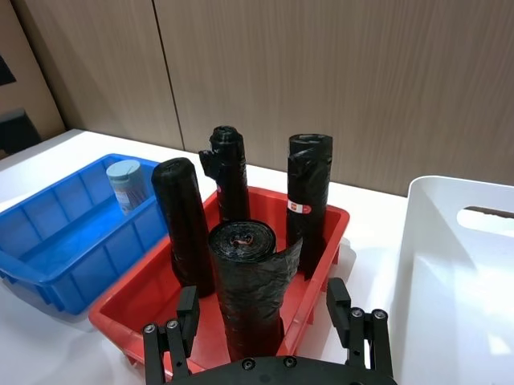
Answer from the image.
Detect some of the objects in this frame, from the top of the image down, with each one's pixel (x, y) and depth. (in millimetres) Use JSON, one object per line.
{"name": "black plastic bag roll", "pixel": [310, 155], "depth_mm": 315}
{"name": "cylindrical container", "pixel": [225, 163], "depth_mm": 364}
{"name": "cylindrical container", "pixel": [125, 177], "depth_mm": 457}
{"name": "cylindrical container", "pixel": [174, 181], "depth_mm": 283}
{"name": "blue plastic bin", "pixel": [68, 241], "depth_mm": 466}
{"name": "black plastic bag roll", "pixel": [252, 278], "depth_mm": 198}
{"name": "red plastic bin", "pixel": [149, 292], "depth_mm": 333}
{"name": "white plastic bin", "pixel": [451, 320], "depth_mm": 327}

